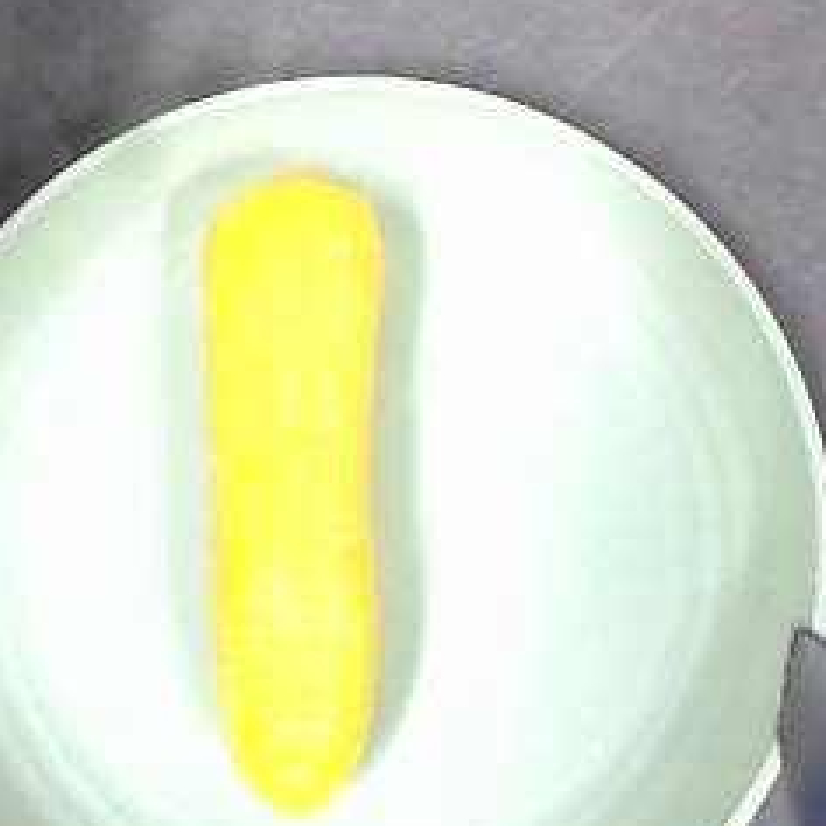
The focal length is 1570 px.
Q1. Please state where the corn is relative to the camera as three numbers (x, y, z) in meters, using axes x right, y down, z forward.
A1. (-0.013, -0.025, 0.330)

